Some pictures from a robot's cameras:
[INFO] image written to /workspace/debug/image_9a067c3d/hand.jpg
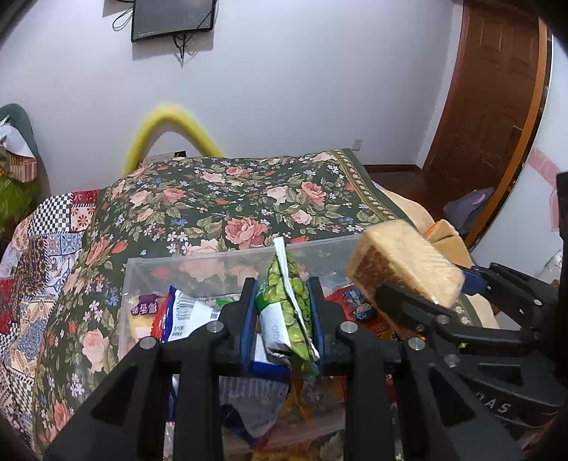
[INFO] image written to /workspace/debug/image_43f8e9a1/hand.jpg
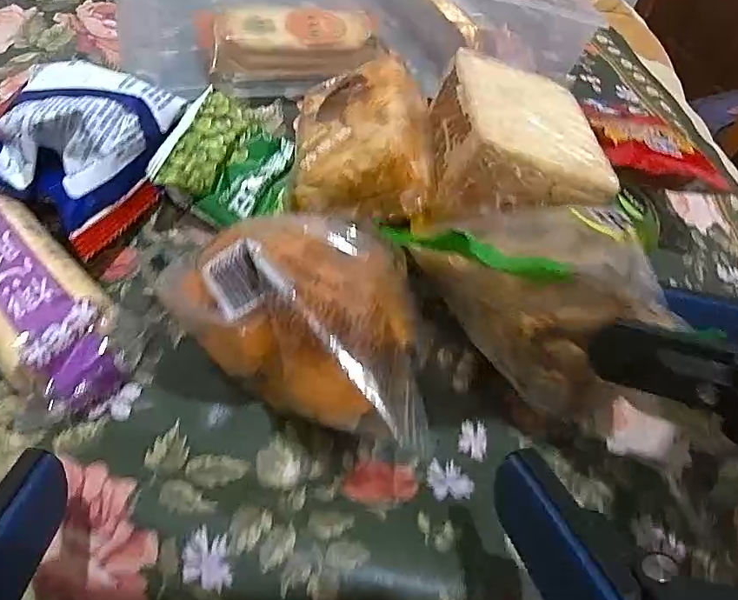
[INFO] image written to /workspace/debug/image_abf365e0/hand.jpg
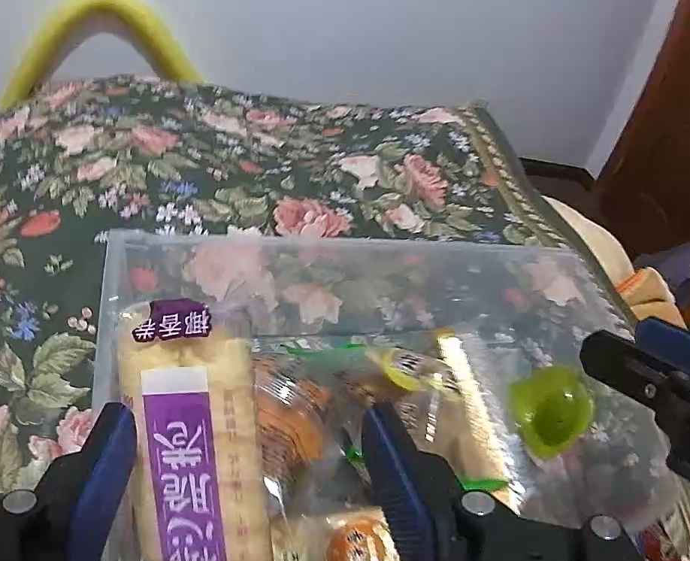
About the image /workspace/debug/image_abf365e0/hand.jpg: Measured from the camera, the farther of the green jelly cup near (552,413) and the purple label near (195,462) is the green jelly cup.
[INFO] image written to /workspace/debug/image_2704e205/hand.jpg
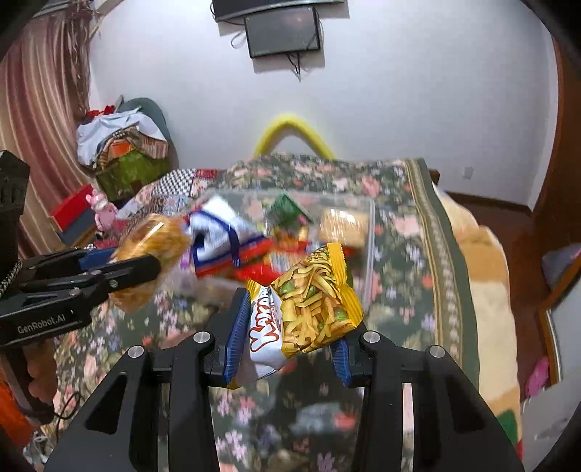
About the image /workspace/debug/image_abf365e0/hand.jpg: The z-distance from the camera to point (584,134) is 1.924 m.
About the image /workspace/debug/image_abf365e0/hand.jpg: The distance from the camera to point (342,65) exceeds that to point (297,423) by 1.133 m.
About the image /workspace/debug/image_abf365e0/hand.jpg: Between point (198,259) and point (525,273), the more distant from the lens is point (525,273).
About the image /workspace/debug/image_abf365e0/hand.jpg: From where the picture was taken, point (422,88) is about 1.462 m away.
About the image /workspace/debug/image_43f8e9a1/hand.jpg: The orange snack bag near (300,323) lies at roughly 0.135 m from the camera.
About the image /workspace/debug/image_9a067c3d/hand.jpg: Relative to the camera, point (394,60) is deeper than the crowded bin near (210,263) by 0.913 m.
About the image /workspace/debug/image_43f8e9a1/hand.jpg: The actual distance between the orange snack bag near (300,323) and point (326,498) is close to 0.048 m.
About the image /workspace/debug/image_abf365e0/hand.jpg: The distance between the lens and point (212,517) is 0.124 m.
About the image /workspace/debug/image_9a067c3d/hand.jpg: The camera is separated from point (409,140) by 1.685 m.
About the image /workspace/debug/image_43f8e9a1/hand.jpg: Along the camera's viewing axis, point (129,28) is 0.181 m out.
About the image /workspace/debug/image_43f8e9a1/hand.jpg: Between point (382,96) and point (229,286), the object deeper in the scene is point (382,96).
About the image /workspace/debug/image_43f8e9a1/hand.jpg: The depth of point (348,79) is 0.202 m.
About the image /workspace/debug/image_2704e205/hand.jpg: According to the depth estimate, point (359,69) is 0.913 m from the camera.
